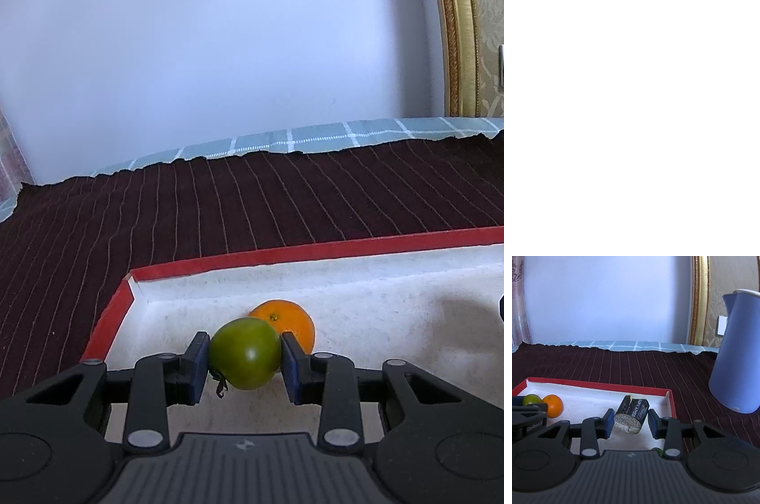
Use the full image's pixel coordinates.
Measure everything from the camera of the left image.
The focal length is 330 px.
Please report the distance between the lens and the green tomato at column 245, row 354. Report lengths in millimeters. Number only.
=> 127
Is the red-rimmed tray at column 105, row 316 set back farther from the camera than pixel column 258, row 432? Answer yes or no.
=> yes
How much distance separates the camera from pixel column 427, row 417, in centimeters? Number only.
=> 6.2
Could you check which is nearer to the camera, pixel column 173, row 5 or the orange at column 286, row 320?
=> orange at column 286, row 320
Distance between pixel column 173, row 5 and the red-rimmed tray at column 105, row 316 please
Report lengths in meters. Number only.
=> 0.705
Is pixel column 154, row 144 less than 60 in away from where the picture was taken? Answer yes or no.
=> yes
